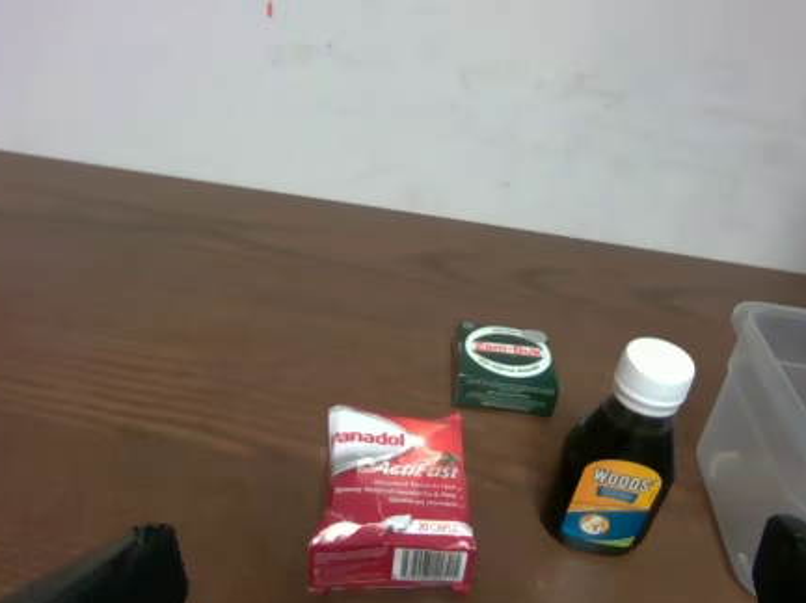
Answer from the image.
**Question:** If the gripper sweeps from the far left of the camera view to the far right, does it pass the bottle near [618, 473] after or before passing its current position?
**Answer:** after

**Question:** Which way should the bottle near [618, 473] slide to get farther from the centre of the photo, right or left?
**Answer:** right

